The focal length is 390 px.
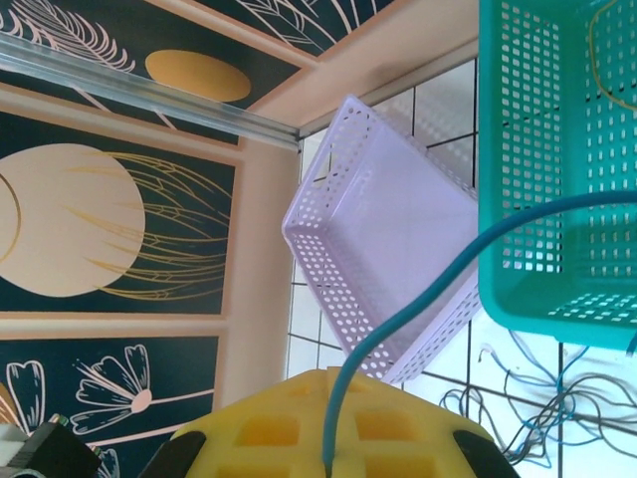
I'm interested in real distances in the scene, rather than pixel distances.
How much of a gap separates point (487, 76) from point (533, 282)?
0.190 metres

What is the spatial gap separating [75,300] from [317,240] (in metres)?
0.418

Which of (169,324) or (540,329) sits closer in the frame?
(540,329)

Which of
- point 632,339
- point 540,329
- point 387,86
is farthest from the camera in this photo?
point 387,86

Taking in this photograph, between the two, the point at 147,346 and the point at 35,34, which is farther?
the point at 147,346

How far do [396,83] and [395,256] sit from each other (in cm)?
27.2

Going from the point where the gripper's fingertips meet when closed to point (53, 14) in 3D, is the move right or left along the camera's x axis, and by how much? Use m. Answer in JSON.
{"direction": "left", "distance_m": 0.363}

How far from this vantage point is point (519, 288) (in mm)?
337

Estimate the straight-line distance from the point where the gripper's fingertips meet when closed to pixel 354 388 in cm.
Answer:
1.5

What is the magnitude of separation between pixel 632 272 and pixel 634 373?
8.5 cm

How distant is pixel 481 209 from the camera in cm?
34.3

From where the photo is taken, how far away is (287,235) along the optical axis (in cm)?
66.3

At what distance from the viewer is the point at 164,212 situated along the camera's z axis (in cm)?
74.0

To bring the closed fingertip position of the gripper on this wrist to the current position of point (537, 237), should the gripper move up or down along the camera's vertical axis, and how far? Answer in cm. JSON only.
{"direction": "up", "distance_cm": 4.0}

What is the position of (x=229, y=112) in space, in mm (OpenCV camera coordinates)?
(-179, -263, 788)

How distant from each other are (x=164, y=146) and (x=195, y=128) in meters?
0.073

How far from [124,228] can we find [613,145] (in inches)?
27.86

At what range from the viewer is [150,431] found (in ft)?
2.324

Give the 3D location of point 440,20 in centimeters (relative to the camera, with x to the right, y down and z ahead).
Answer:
(15.2, -27.7, 48.5)

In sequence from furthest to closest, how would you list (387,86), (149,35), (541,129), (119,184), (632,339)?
1. (119,184)
2. (387,86)
3. (149,35)
4. (541,129)
5. (632,339)

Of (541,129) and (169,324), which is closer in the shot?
(541,129)

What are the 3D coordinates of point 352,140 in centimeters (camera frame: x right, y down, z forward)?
(5.5, -16.1, 61.9)

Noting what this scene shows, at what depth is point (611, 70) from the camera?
1.186 feet

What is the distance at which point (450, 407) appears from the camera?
1.530 feet

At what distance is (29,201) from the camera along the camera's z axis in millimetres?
620

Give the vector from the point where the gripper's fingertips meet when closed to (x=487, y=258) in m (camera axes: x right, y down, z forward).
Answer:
(0.143, -0.021, 0.243)

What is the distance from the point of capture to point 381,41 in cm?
53.8
